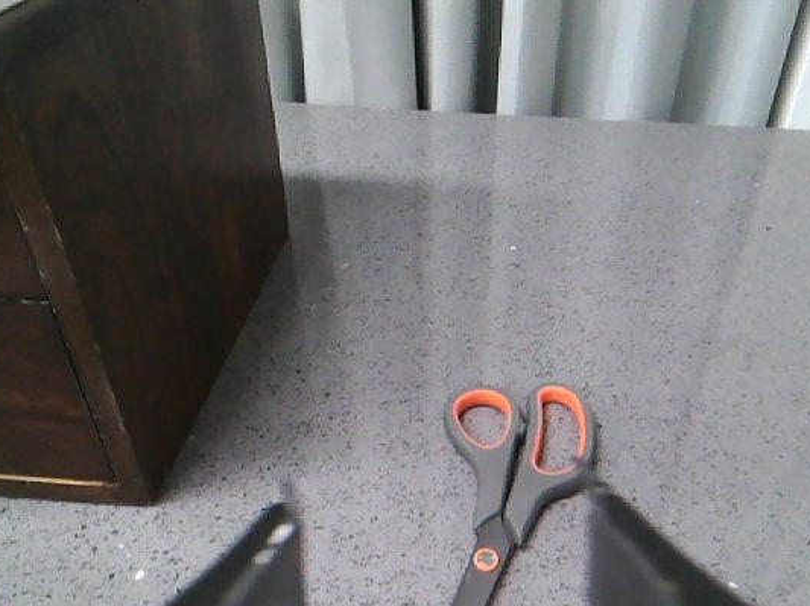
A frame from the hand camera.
**Along the direction of approach, how far does the drawer @ (23,426) lie ahead of the tips? Answer in a sentence.**
Depth-wise, along the approach, the drawer @ (23,426) lies in front of the fingers by 7.4 inches.

**Along the direction of approach, how far does the scissors lie ahead of the tips? Answer in a sentence.**
Depth-wise, along the approach, the scissors lie in front of the fingers by 7.9 inches.

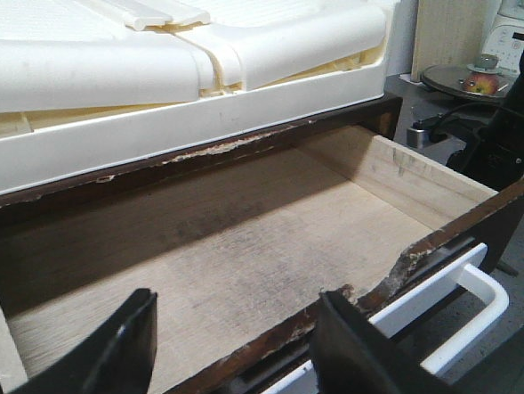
**Along the direction of approach, how far does the drawer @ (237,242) lie ahead of the tips? Answer in a sentence.**
Depth-wise, along the approach, the drawer lies in front of the fingers by 8.0 inches.

